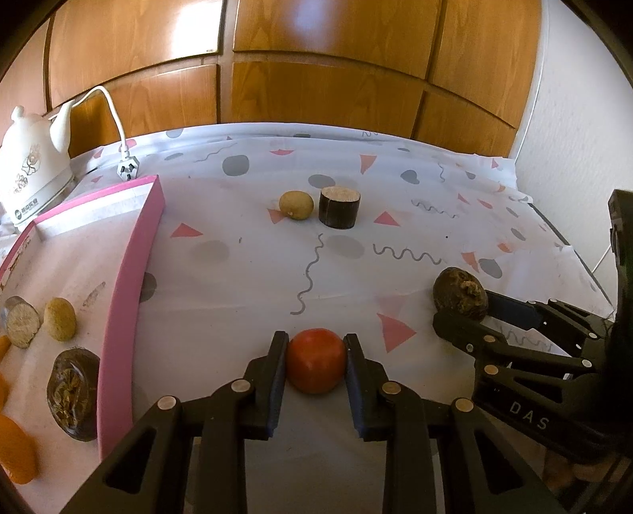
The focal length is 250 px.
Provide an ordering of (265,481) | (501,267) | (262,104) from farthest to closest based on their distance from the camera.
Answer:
1. (262,104)
2. (501,267)
3. (265,481)

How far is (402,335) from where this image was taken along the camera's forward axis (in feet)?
0.435

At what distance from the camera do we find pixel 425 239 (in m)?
0.216

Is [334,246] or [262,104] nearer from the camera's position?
[334,246]

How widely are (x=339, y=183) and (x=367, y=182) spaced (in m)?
0.039

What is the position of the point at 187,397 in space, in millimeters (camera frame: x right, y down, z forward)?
(-59, 63, 86)

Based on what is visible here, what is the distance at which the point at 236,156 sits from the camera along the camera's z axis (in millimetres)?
253

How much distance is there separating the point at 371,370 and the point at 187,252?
0.465 ft

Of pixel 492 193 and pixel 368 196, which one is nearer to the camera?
pixel 368 196

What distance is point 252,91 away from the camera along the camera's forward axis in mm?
333

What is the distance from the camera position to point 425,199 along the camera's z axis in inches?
11.24

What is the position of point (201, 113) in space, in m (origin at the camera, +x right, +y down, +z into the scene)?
(-0.192, -0.249, 0.330)

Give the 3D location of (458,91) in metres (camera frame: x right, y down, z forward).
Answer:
(0.313, -0.373, 0.381)

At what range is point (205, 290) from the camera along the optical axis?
13.5 cm

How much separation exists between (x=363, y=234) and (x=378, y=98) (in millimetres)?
343

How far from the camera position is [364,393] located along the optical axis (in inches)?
2.85

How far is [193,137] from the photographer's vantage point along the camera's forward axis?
0.323 metres

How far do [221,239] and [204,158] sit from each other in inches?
7.39

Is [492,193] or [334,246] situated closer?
[334,246]

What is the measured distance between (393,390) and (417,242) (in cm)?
16.5

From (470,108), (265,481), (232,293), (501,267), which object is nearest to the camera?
(265,481)

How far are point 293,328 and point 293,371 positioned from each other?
3.0 cm

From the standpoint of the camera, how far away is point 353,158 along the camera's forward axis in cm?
28.8
